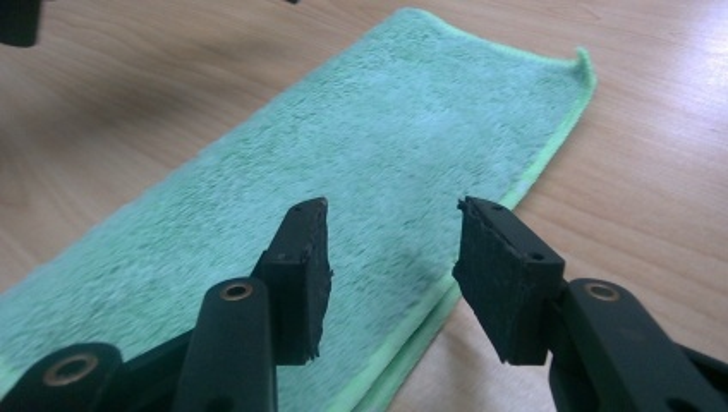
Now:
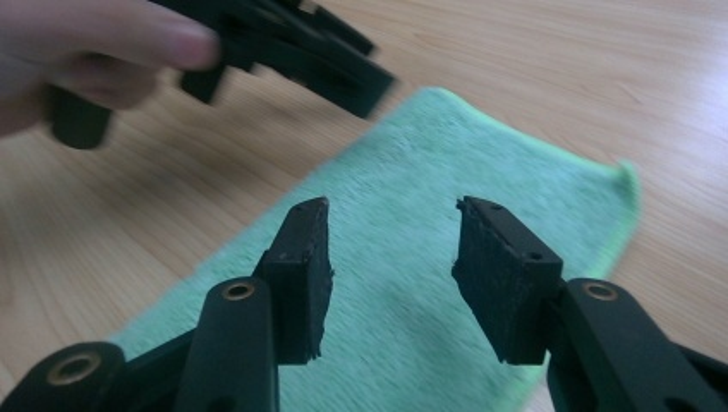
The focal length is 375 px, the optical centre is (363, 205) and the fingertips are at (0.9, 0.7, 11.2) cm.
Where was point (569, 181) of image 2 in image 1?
[533, 75]
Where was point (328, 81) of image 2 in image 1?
out of view
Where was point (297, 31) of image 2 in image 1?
out of view
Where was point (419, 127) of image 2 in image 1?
[398, 40]
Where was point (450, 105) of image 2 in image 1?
[425, 21]
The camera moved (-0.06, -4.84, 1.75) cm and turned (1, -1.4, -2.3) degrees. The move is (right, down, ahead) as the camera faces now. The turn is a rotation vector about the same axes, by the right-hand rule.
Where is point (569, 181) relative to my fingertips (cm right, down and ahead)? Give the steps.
In image 1: (533, 75)
Lens distortion: small
Corrected for the turn = (533, 75) rotated by (-1, 1.4, 2.3) degrees = (548, 88)
Shift in y = 88 - 181 = -93 px
Pixels from centre = 88 - 205 = -117 px
Depth = (focal length · move down - pixels from centre · move ahead) / shift = (375 · (-4.84) - (-117) · 1.75) / (-93) = (-1815 - (-204.75)) / (-93) = -1610.25 / (-93) = 17.3 cm
Right of the camera = (x - centre x) · depth / focal length = (569 - 363) · 17.3 / 375 = 9.5 cm
Down from the camera = (y - centre y) · depth / focal length = (181 - 205) · 17.3 / 375 = -1.1 cm
Offset = (right, down, depth) - fingertips = (9.5, -1.1, 17.3) - (0.9, 0.7, 11.2) = (8.6, -1.8, 6.1) cm
Between the fingers? no
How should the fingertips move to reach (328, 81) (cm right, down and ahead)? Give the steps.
In image 1: out of view, so can't triangulate
Estimated depth ≈ 15.7 cm
Right of the camera = (x - centre x) · depth / focal length = (328 - 363) · 15.7 / 375 = -1.5 cm
Down from the camera = (y - centre y) · depth / focal length = (81 - 205) · 15.7 / 375 = -5.2 cm
Offset = (right, down, depth) - fingertips = (-1.5, -5.2, 15.7) - (0.9, 0.7, 11.2) = (-2.4, -5.9, 4.5) cm
Between the fingers? no
